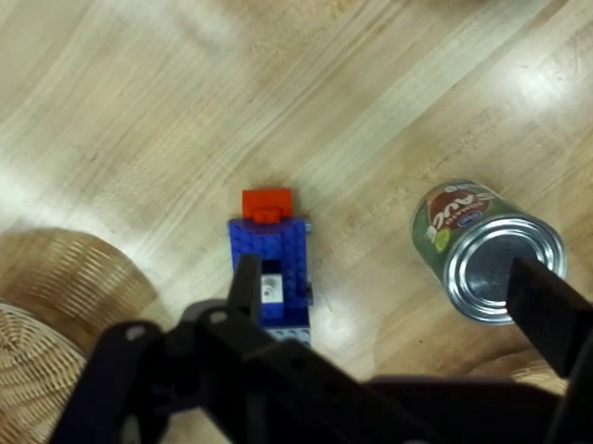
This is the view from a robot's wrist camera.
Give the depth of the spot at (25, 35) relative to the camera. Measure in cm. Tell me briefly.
Along the camera's viewing axis, the spot at (25, 35) is 27.3 centimetres out.
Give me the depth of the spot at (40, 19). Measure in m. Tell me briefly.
Seen from the camera, the spot at (40, 19) lies at a depth of 0.270 metres.
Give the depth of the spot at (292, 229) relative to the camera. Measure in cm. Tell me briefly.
Seen from the camera, the spot at (292, 229) lies at a depth of 27.4 centimetres.
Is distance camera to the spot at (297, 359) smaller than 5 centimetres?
no
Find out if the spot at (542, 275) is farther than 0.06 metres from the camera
yes
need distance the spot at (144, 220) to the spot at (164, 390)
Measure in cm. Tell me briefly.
The spot at (144, 220) and the spot at (164, 390) are 22.0 centimetres apart.
